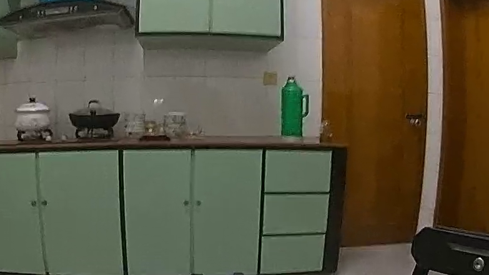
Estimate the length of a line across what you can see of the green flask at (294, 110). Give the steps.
Actual size ≈ 32.0 cm
Endpoints: (294, 77), (294, 137)
Size in the image = 137 - 77 = 60 px
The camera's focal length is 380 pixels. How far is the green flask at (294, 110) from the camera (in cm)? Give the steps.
Distance = focal length × actual size / size in the image = 380 × 32.0 / 60 = 202.7 cm
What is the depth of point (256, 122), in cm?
245.7
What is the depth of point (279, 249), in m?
2.050
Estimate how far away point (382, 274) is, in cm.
215.2
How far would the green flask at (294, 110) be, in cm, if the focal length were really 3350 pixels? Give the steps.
Distance = focal length × actual size / size in the image = 3350 × 32.0 / 60 = 1786.7 cm
